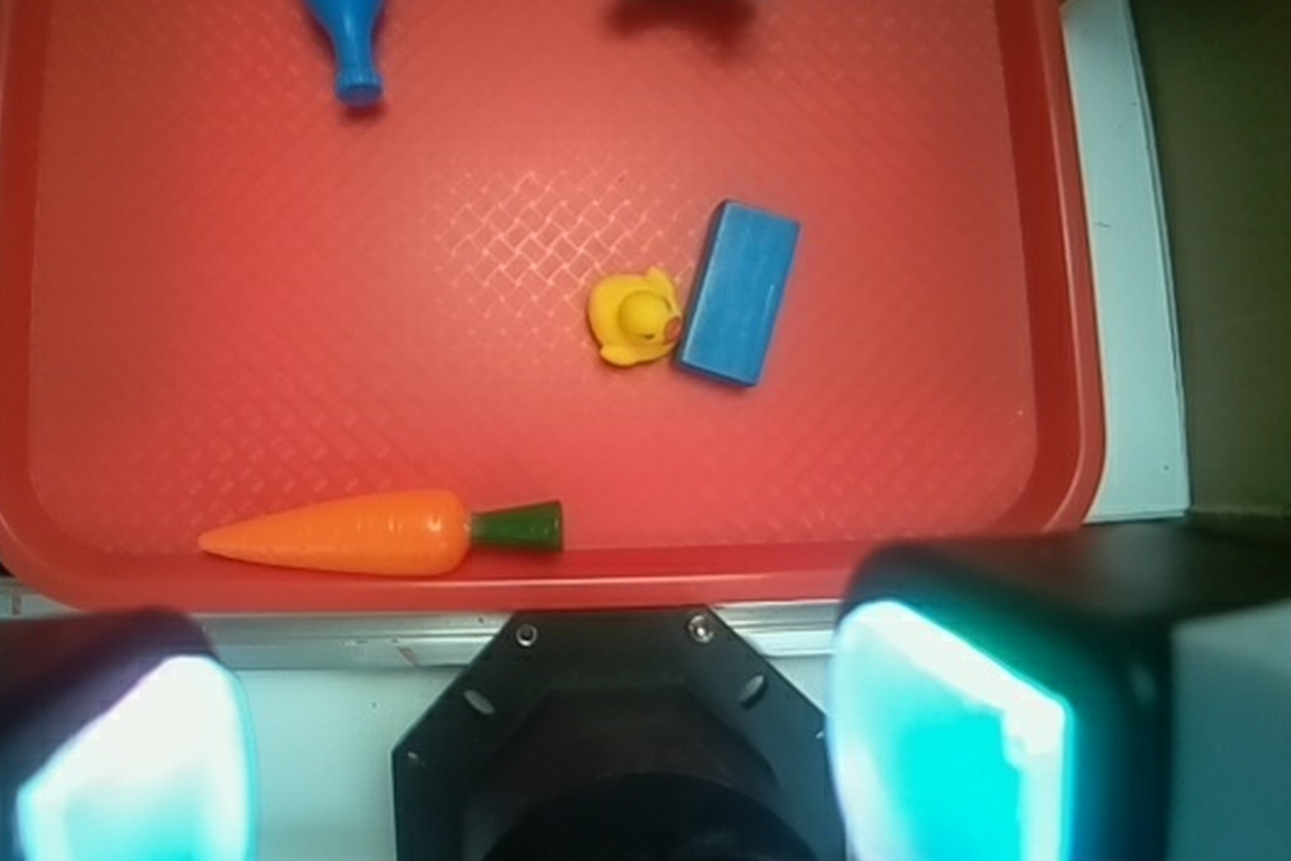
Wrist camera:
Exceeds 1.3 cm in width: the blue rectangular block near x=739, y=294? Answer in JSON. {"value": true}
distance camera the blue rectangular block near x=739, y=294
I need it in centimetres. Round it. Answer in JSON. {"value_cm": 29}
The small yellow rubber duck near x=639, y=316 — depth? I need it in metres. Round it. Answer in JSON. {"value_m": 0.28}
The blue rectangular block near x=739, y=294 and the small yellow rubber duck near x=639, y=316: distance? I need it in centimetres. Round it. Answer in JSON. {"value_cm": 4}
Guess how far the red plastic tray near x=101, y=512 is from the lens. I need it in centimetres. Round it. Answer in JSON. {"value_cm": 29}
